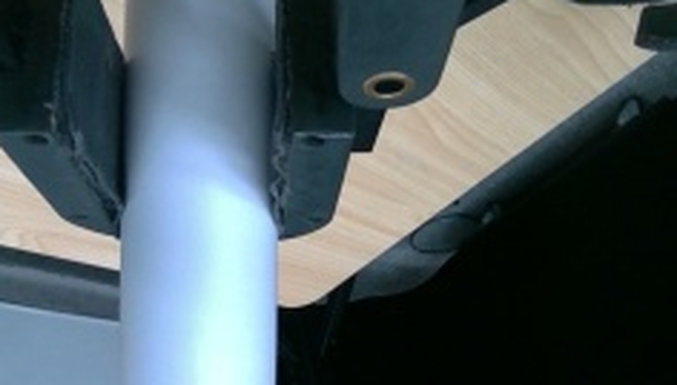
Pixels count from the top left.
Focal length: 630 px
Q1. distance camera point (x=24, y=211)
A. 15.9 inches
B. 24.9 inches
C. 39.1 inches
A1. A

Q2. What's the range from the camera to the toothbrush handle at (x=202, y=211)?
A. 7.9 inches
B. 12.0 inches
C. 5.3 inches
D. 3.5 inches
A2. D

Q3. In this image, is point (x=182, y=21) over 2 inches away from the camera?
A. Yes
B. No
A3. A

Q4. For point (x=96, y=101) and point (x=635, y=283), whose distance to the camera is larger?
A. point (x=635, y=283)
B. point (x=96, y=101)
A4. A

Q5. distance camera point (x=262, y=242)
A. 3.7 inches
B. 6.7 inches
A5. A

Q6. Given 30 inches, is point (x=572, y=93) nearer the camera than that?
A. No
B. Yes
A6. B

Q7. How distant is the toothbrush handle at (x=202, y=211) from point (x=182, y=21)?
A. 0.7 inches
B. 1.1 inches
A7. B

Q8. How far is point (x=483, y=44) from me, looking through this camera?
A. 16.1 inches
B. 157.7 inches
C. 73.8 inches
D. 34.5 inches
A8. A

